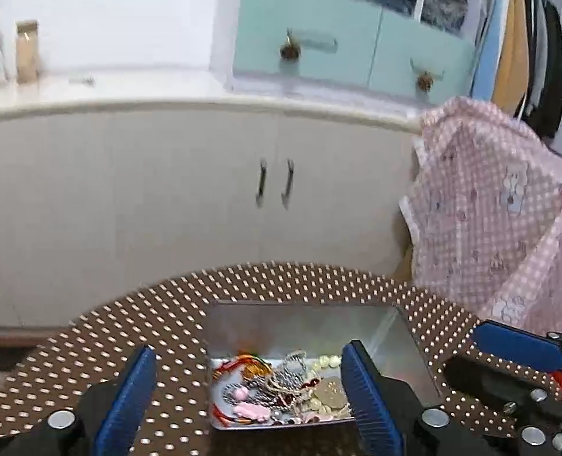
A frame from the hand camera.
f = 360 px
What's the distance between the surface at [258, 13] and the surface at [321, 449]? 82.4 centimeters
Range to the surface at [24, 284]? 80.3 centimeters
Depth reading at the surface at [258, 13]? 72.2 centimeters
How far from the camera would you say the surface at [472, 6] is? 85.9 centimeters
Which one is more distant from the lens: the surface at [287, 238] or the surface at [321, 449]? the surface at [287, 238]
